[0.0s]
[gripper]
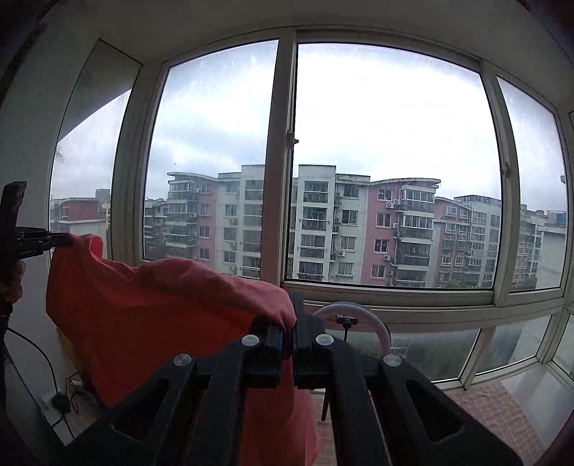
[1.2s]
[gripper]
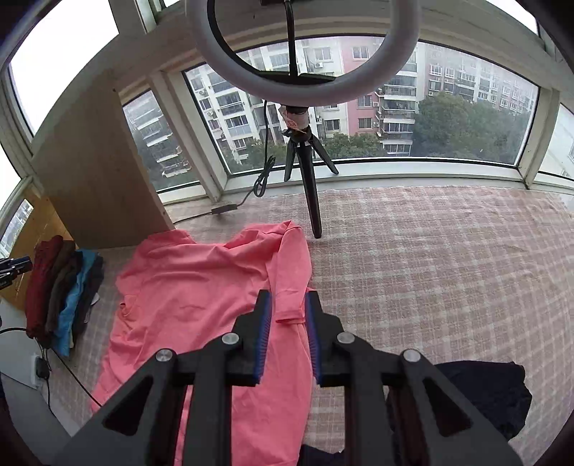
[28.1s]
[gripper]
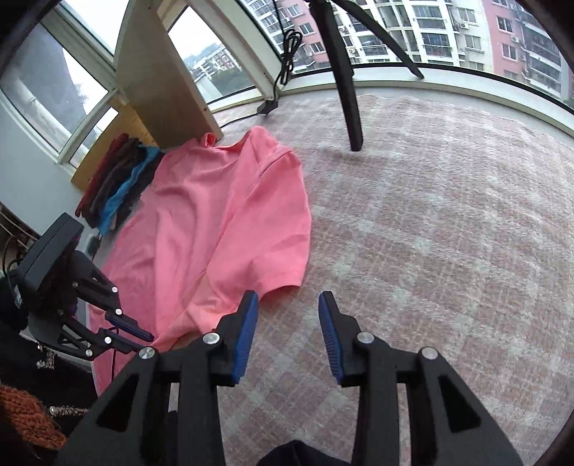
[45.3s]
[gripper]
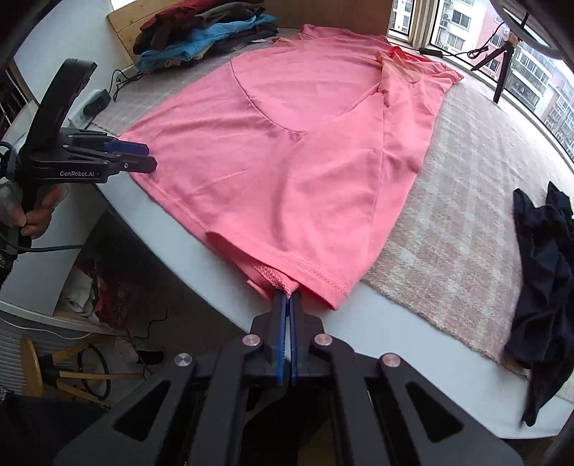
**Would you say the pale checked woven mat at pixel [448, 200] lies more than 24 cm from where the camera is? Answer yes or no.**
no

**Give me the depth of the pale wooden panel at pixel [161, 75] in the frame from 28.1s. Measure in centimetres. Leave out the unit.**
32.2

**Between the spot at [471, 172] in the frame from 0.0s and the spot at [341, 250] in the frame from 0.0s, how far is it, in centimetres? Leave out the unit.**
59.0

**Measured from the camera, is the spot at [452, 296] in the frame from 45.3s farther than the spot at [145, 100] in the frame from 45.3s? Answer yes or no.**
no

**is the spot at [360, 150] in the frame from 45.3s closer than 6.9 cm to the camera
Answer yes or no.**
no

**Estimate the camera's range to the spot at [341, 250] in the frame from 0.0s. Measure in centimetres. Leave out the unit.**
71.5

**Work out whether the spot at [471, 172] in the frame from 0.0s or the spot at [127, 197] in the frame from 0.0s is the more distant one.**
spot at [127, 197] in the frame from 0.0s

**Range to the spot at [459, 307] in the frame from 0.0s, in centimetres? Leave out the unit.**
60.0

